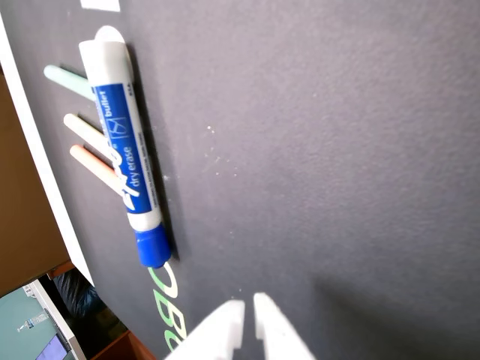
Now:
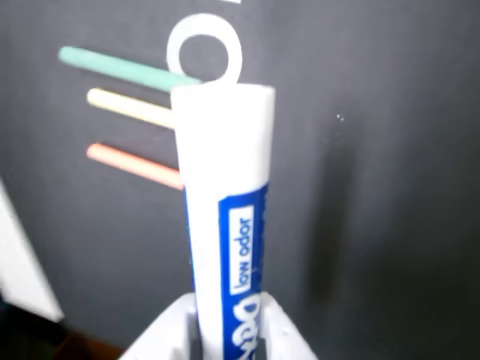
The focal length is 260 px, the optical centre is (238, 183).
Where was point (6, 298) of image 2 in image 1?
[75, 258]
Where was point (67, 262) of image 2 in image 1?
[92, 238]
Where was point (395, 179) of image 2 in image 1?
[272, 208]
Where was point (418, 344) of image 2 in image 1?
out of view
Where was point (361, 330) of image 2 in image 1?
out of view
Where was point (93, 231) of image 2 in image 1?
[98, 216]
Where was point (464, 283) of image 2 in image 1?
out of view
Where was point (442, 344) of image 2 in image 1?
out of view
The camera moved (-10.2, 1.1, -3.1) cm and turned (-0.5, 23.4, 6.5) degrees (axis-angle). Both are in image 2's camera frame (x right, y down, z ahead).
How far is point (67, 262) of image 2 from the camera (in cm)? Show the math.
Match in image 1: (92, 238)
Lens distortion: small
Without the rotation = (92, 238) rotated by (0.5, -23.4, -6.5) degrees = (-90, 289)
Disparity in x = -90 - 67 = -157 px
Pixels from centre = -90 - 238 = -328 px
Depth = (focal length * move right - pixels from centre * move ahead) / disparity = (260 * (-10.2) - (-328) * (-3.1)) / (-157) = (-2652 - 1016.8) / (-157) = -3668.8 / (-157) = 23.4 cm
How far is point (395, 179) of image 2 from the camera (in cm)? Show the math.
Match in image 1: (272, 208)
Lens distortion: small
Without the rotation = (272, 208) rotated by (0.5, -23.4, -6.5) degrees = (167, 208)
Disparity in x = 167 - 395 = -228 px
Pixels from centre = 167 - 238 = -71 px
Depth = (focal length * move right - pixels from centre * move ahead) / disparity = (260 * (-10.2) - (-71) * (-3.1)) / (-228) = (-2652 - 220.1) / (-228) = -2872.1 / (-228) = 12.6 cm
